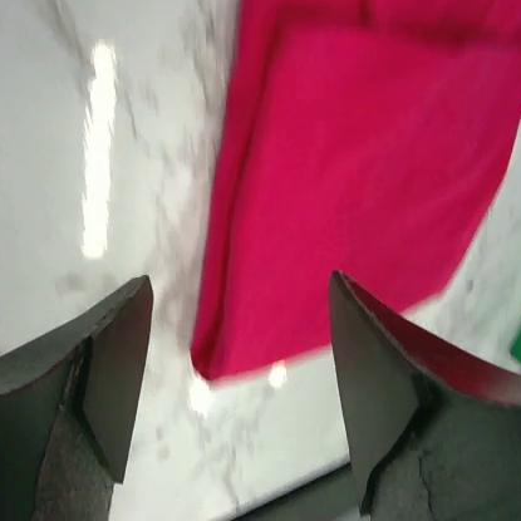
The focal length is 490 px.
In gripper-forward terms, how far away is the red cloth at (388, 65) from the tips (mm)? Approx. 153 mm
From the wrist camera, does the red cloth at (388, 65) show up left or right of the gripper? Right
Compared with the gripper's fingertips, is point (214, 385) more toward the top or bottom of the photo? Bottom
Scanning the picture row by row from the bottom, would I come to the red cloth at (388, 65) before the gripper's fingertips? No
